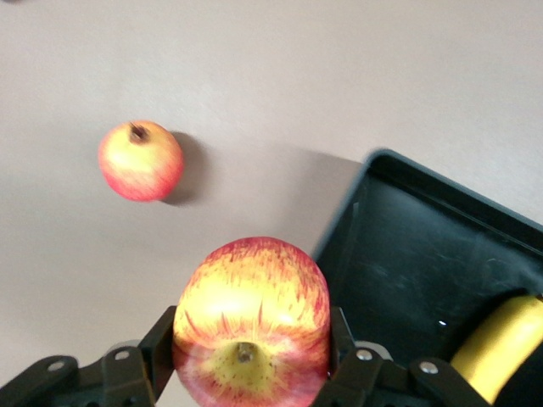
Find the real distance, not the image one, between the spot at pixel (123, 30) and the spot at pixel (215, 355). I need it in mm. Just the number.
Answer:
362
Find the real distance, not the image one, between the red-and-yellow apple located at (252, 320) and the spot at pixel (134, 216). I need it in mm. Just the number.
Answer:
300
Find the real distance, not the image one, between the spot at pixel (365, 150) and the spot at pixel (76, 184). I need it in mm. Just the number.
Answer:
327
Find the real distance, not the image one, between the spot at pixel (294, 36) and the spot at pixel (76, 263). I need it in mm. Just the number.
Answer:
357
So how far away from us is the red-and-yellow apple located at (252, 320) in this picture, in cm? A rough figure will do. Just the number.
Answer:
12
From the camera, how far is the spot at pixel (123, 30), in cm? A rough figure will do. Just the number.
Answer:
35
